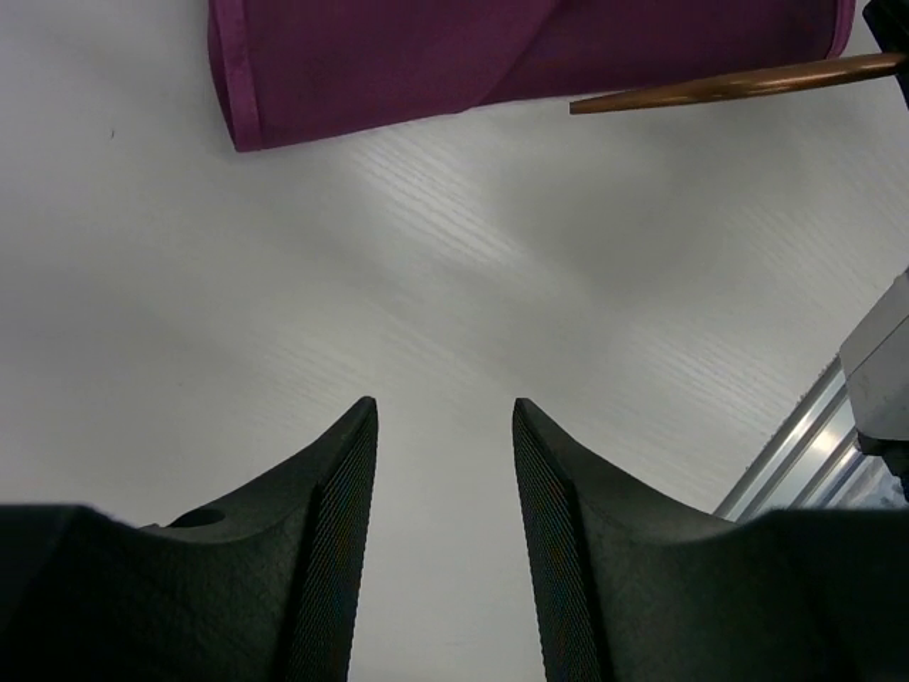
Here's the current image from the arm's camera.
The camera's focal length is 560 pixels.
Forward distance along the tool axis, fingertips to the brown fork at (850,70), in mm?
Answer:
99 mm.
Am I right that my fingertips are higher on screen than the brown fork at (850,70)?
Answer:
No.
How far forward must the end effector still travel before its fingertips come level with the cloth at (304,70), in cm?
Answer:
11.1 cm.
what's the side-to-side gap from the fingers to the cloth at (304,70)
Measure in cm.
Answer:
4.7 cm left.
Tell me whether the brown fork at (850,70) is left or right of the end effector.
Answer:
Right.
